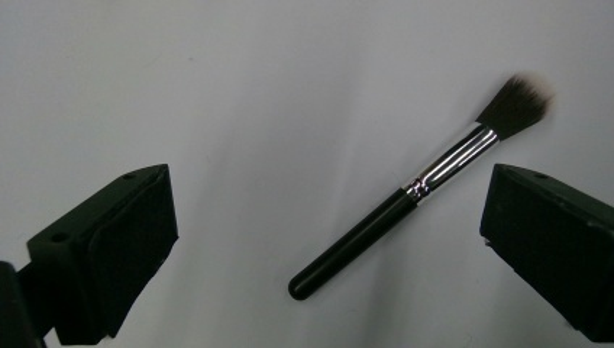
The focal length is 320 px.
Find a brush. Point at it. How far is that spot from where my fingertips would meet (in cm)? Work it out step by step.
Where the fingertips would meet: pixel (335, 179), depth ≈ 11.2 cm
Brush: pixel (517, 109), depth ≈ 14.3 cm
Ahead = object depth − fingertip depth = 14.3 − 11.2 = 3.1 cm
Right of the fingertips ≈ 8.7 cm
Down from the fingertips ≈ -3.2 cm
Distance = √(ahead² + right² + down²) = √(3.1² + 8.7² + (-3.2)²) = 9.8 cm
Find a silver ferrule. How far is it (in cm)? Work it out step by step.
Position in the image: (480, 138)
Opposite edges: (409, 194), (490, 129)
Size in pixels = √((490 − 409)² + (194 − 129)²) = 104 px
Physical size ≈ 4.7 cm
Distance = focal length × physical size ÷ size in pixels = 320 × 4.7 ÷ 104 = 14.5 cm
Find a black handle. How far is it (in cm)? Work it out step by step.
Position in the image: (397, 206)
Opposite edges: (292, 295), (409, 196)
Size in pixels = √((409 − 292)² + (295 − 196)²) = 153 px
Physical size ≈ 7.3 cm
Distance = focal length × physical size ÷ size in pixels = 320 × 7.3 ÷ 153 = 15.3 cm
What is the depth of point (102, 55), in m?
0.21
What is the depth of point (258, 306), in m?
0.16
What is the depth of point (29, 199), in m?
0.21
